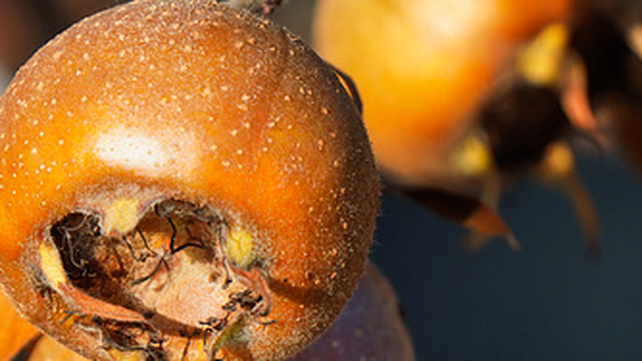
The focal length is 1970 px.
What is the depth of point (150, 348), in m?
0.175
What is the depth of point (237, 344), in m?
0.173
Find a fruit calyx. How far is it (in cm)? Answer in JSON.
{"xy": [156, 283], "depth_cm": 18.2}
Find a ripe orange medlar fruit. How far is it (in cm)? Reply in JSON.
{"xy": [175, 191], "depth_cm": 16.8}
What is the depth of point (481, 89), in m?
0.256
